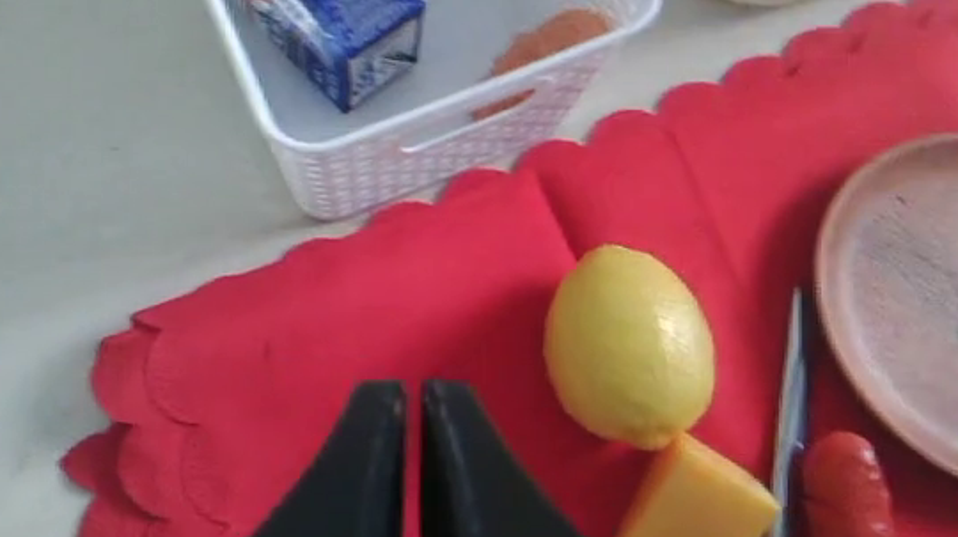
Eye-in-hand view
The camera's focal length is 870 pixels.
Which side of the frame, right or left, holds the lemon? Right
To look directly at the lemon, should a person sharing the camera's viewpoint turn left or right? Right
